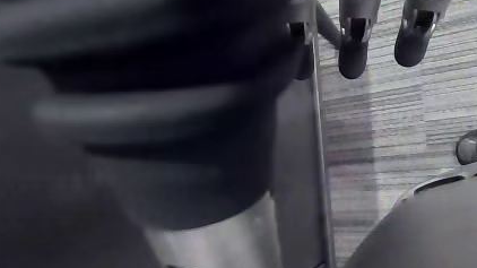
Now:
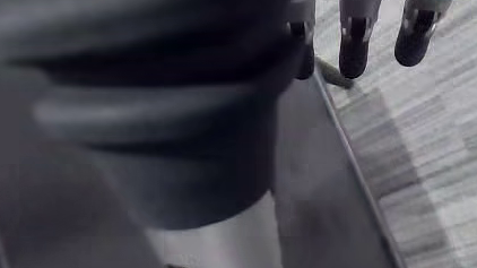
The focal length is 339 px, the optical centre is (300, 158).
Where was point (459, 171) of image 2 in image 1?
[411, 162]
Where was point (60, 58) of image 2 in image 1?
on the gripper
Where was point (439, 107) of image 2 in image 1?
[416, 97]
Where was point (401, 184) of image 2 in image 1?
[355, 159]
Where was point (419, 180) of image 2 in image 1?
[373, 160]
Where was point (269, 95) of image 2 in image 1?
on the gripper
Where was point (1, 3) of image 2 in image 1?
on the gripper
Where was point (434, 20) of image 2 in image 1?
on the gripper
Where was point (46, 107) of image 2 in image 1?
on the gripper
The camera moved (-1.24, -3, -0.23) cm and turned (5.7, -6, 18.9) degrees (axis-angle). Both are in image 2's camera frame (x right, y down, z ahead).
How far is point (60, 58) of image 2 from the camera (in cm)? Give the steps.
Match in image 1: it moves with the camera, so can't triangulate
Depth ≈ 4.7 cm
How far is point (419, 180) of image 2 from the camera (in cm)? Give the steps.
Match in image 1: (373, 160)
Lens distortion: small
Corrected for the turn = (373, 160) rotated by (-5.7, 6, -18.9) degrees = (413, 163)
Parallax in y = 163 − 180 = -17 px
Pixels from centre = 163 − 158 = 5 px
Depth = (focal length × move down − pixels from centre × move ahead) / parallax = (339 × (-3) − 5 × (-0.23)) / (-17) = (-1017 − (-1.15)) / (-17) = -1015.85 / (-17) = 59.8 cm
